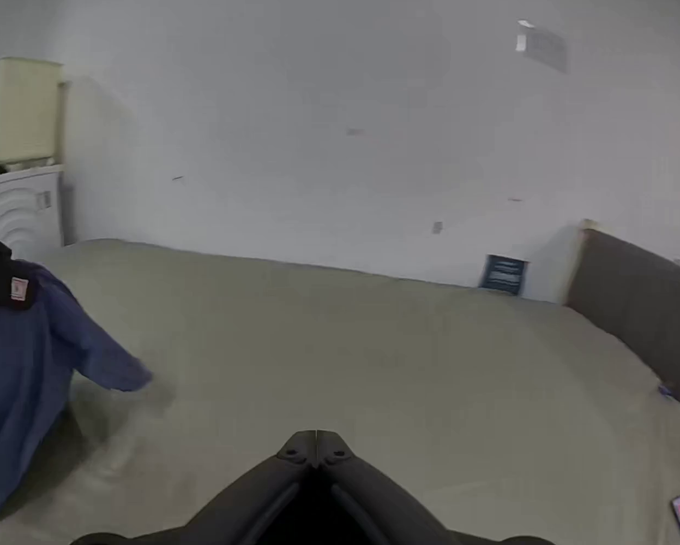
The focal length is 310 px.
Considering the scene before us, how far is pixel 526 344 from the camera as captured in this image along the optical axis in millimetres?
681

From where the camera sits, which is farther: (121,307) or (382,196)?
(382,196)

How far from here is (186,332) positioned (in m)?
0.552

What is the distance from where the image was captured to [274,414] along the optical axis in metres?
0.388

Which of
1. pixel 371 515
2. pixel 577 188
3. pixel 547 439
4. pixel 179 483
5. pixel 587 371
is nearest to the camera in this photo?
pixel 371 515

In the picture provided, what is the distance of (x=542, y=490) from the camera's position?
28.4 centimetres

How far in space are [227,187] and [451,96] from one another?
856 mm

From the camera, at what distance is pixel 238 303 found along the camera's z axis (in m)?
0.719

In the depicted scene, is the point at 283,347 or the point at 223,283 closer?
the point at 283,347

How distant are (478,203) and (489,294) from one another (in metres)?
0.329

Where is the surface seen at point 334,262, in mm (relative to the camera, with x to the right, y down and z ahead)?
(-19, -37, 1124)

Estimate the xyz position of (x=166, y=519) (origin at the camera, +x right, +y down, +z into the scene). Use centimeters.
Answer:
(-17.0, 24.1, 20.6)

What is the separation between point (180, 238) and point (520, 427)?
3.977 feet

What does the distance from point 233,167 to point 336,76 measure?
0.479 meters

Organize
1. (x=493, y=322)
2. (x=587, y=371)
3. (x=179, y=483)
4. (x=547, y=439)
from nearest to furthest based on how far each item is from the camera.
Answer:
(x=179, y=483), (x=547, y=439), (x=587, y=371), (x=493, y=322)

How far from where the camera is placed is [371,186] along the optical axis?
104.0 cm

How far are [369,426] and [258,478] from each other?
363 millimetres

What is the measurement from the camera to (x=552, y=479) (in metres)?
0.299

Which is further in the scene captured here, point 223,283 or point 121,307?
point 223,283

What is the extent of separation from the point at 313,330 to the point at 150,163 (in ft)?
3.099

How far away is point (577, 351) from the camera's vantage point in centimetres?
64.6

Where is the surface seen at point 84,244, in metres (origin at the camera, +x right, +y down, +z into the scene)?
(-1.084, -0.142, 1.021)

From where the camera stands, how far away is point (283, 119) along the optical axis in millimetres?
974
